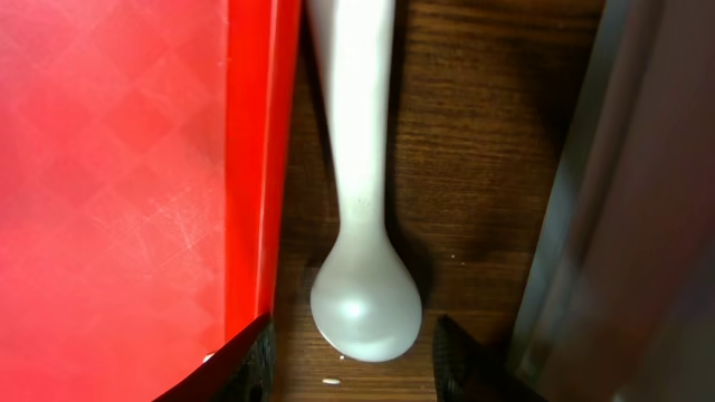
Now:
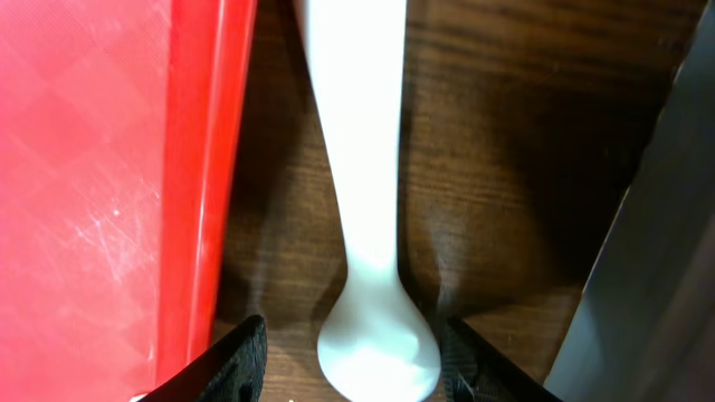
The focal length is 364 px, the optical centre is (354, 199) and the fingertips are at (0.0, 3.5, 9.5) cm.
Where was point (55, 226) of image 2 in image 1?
[139, 203]
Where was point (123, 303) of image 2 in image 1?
[195, 269]
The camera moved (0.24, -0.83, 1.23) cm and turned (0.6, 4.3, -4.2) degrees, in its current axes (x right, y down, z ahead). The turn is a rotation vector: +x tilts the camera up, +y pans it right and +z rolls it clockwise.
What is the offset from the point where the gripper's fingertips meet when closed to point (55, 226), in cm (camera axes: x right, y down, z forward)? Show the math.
Same point in image 1: (139, 203)
Lens distortion: too large to triangulate
Estimated depth ~ 8.2 cm
Right of the camera = (x - centre x) * depth / focal length = (55 - 354) * 8.2 / 364 = -6.7 cm
Down from the camera = (y - centre y) * depth / focal length = (226 - 199) * 8.2 / 364 = 0.6 cm
Offset = (right, down, depth) - fingertips = (-6.7, 0.6, 8.2) - (0.0, 3.5, 9.5) = (-6.7, -2.9, -1.3) cm
If I closed now, would that point be between the fingertips? no
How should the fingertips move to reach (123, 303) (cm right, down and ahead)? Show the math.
Same point in image 1: (195, 269)
Lens distortion: small
With the camera's turn undone = (195, 269) rotated by (-0.6, -4.3, 4.2) degrees = (156, 262)
Disparity in y = 262 - 303 = -41 px
Pixels from centre = 262 - 199 = 63 px
Depth = (focal length * move down - pixels from centre * move ahead) / disparity = (364 * (-0.83) - 63 * 1.23) / (-41) = (-302.12 - 77.49) / (-41) = -379.61 / (-41) = 9.3 cm
Right of the camera = (x - centre x) * depth / focal length = (123 - 354) * 9.3 / 364 = -5.9 cm
Down from the camera = (y - centre y) * depth / focal length = (303 - 199) * 9.3 / 364 = 2.7 cm
Offset = (right, down, depth) - fingertips = (-5.9, 2.7, 9.3) - (0.0, 3.5, 9.5) = (-5.9, -0.8, -0.2) cm
If I closed now, would that point be between the fingertips? no
